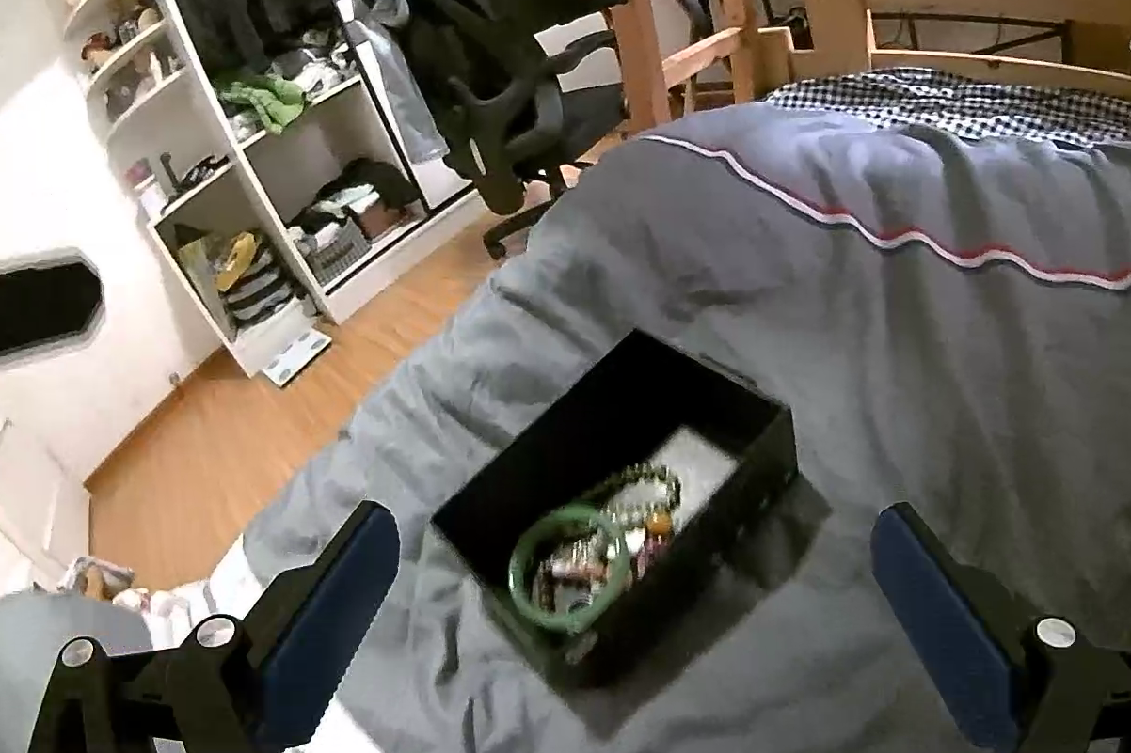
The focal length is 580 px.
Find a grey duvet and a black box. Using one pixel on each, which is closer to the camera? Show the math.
Grey duvet: at (1116, 365), depth ≈ 27.3 cm
Black box: at (650, 390), depth ≈ 36.9 cm
Depths: 27.3 < 36.9
Closer to the camera: grey duvet
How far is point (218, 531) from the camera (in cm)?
126.0
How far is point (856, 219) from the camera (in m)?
0.445
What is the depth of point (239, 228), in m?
1.856
